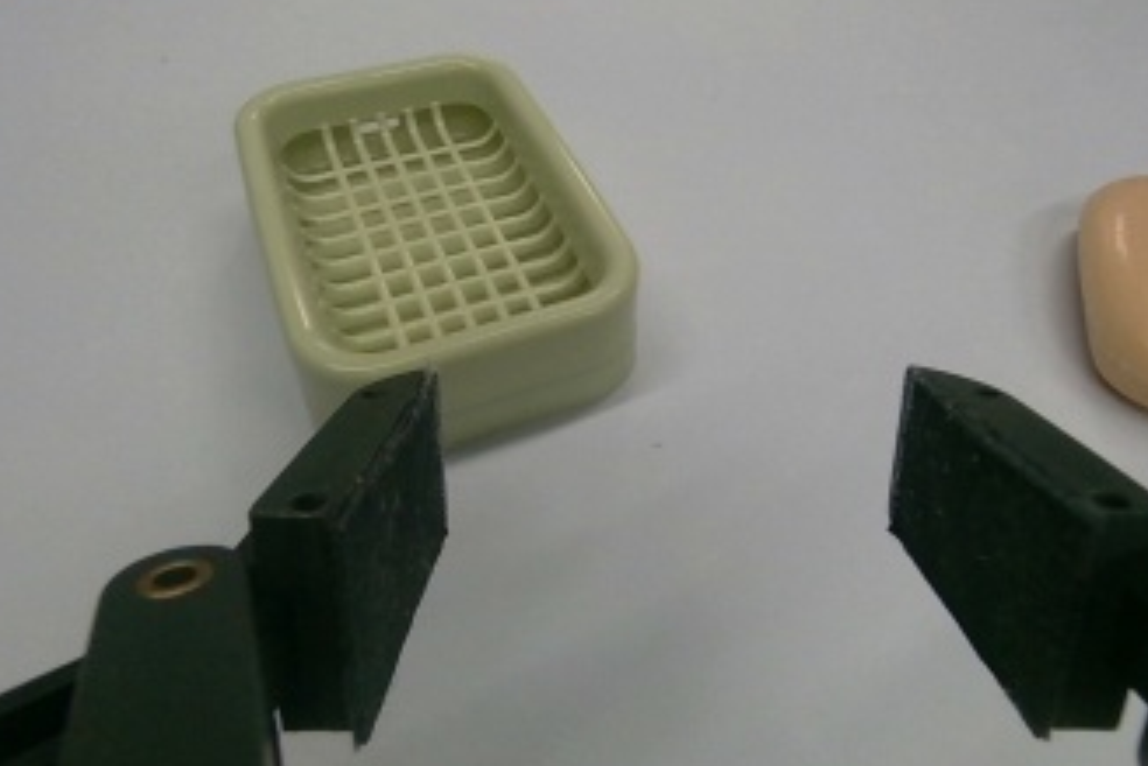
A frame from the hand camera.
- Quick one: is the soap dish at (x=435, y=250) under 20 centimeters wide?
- Yep.
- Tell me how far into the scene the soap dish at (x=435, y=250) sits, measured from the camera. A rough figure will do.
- 21 centimeters.
